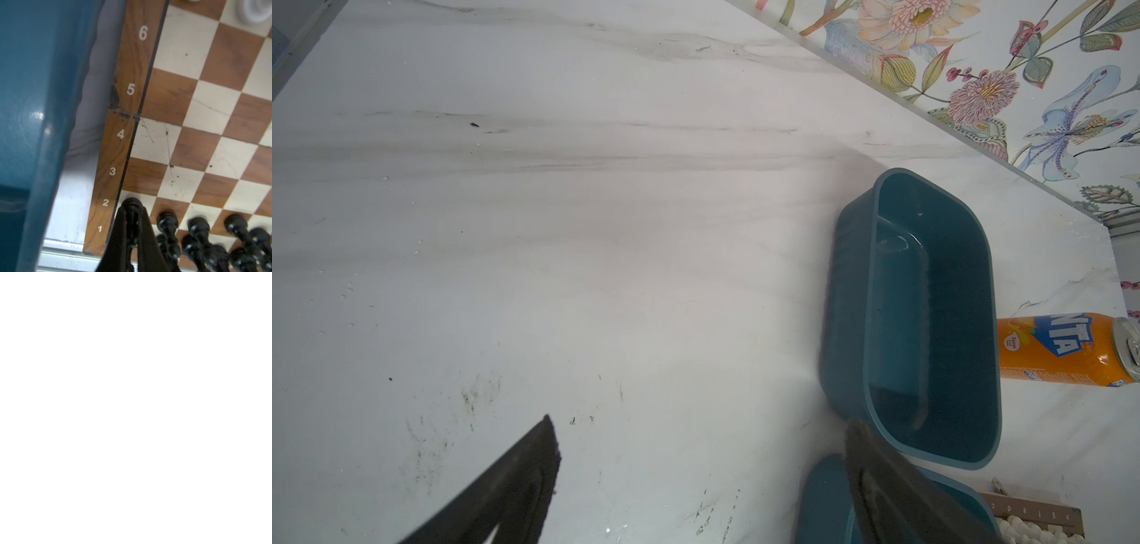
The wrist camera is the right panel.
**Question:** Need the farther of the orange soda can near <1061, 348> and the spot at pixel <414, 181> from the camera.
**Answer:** The orange soda can near <1061, 348>

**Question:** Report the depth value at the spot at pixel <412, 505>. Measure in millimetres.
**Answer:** Roughly 182 mm

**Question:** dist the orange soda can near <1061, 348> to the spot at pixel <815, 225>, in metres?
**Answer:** Roughly 0.265 m

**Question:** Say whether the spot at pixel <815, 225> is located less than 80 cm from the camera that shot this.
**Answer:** Yes

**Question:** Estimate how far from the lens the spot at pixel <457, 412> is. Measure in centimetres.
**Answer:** Roughly 19.9 cm

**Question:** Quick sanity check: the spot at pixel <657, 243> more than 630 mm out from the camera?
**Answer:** No

